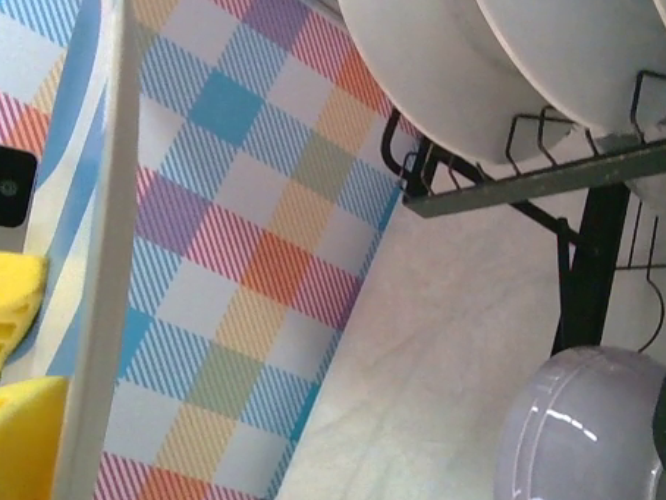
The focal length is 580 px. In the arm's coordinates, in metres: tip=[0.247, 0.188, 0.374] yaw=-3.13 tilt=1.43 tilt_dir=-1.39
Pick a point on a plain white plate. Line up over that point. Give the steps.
Plain white plate: pixel (429, 47)
Where the gripper would land: below the picture
Gap right in the picture ≈ -0.007 m
Gap up in the picture ≈ 0.201 m
Picture right, in the arm's axes = (cos(yaw), sin(yaw)) = (cos(-3.13), sin(-3.13)) = (-1.000, -0.012)
Picture up, in the arm's axes = (-sin(yaw), cos(yaw)) = (0.012, -1.000)
Move = gap right × picture right + gap up × picture up = -0.007 × (-1.000, -0.012) + 0.201 × (0.012, -1.000) = (0.009, -0.201) m
Target = tip + move = (0.247, 0.188) + (0.009, -0.201) = (0.256, -0.013) m
Length of the move = √(0.009² + (-0.201)²) = 0.201 m
Lined up before the move (within 0.02 m)? 0.201 ≥ 0.02, so no
